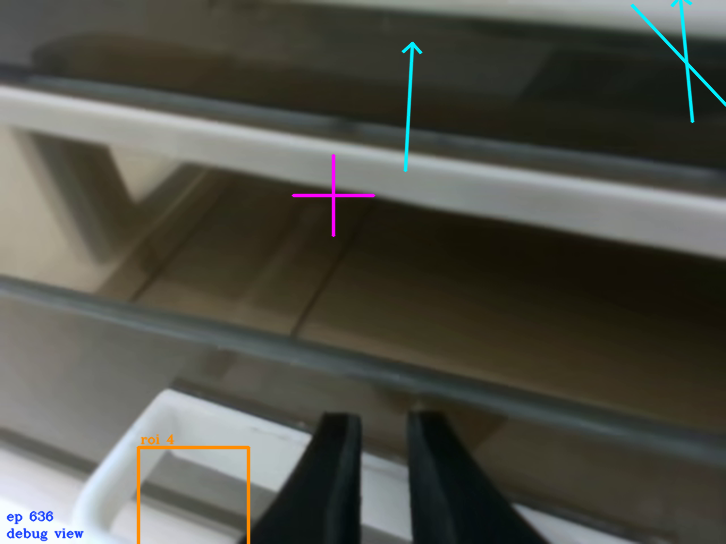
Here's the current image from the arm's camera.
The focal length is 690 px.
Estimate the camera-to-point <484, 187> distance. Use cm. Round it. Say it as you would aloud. Fourteen centimetres.
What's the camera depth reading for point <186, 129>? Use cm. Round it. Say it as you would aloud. Sixteen centimetres.
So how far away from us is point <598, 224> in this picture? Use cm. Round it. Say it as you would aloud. Thirteen centimetres.
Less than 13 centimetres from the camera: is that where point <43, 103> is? No.
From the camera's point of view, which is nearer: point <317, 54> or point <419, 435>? Point <419, 435>.
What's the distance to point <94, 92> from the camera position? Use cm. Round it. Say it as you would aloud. Seventeen centimetres.
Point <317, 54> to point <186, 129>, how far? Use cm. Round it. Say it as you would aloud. Four centimetres.
